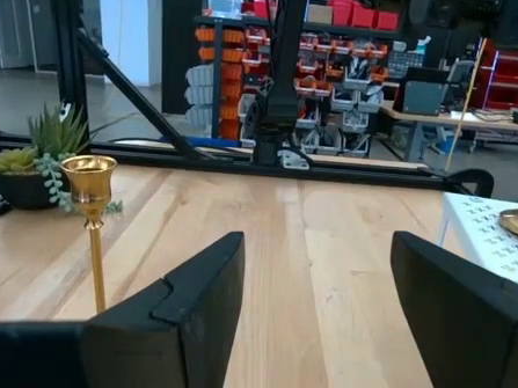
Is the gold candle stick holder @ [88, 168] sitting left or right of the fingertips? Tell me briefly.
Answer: Left for the gold candle stick holder @ [88, 168].
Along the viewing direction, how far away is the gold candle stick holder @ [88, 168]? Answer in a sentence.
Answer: Its depth is about 9.5 inches.
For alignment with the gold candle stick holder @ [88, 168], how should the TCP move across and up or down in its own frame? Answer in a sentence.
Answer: The gripper should go 5.3 inches left and 0.8 inches down.
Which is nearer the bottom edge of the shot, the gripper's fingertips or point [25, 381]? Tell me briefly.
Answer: Point [25, 381] is nearer the bottom of the shot than the gripper's fingertips.
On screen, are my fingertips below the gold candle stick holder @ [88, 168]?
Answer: Yes.
